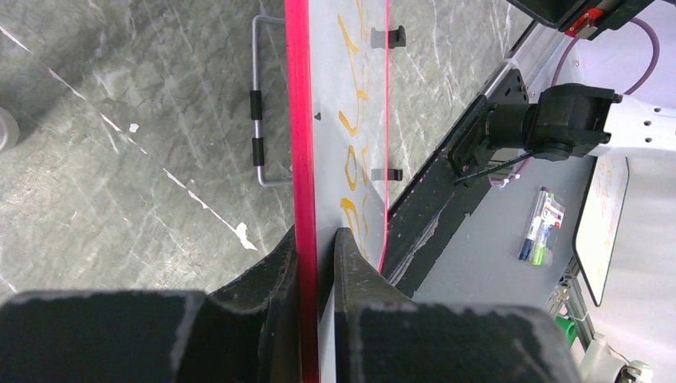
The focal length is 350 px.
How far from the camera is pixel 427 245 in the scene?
479 mm

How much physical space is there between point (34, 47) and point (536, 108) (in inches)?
19.81

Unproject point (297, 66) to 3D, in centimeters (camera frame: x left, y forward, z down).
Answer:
(1.1, 9.7, -3.6)

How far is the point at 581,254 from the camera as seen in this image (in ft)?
2.286

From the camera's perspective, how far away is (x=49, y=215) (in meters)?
0.247

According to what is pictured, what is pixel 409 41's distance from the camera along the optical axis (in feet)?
1.352

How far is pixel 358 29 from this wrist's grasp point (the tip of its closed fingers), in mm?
114

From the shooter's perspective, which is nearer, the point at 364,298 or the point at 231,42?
the point at 364,298

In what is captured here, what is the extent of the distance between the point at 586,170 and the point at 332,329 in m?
0.830

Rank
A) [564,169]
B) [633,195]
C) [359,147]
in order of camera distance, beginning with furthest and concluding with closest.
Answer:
[633,195] → [564,169] → [359,147]

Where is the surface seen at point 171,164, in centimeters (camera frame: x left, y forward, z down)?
(13.8, 28.7, -2.4)

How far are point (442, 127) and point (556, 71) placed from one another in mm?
319

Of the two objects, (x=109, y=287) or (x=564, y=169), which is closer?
(x=109, y=287)

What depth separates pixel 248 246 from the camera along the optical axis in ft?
1.103

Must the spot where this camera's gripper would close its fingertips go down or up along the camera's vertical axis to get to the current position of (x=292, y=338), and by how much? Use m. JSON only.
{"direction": "down", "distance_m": 0.023}

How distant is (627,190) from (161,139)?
1.187 metres

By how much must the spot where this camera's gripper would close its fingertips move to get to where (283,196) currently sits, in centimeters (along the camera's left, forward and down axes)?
(4.8, 20.0, -1.4)

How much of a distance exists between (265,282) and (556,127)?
43.2 cm

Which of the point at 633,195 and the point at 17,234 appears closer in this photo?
the point at 17,234

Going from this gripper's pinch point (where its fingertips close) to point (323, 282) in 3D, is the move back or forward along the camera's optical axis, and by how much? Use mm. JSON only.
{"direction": "back", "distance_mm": 38}

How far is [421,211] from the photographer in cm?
46.3

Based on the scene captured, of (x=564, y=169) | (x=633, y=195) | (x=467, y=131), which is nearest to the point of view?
(x=467, y=131)

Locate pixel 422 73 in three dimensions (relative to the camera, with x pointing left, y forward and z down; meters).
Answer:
(-0.107, 0.431, -0.150)

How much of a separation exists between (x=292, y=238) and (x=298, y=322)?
0.031 m

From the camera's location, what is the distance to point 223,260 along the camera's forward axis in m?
0.324

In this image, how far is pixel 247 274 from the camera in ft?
0.304

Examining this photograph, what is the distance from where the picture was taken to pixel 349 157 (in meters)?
0.165
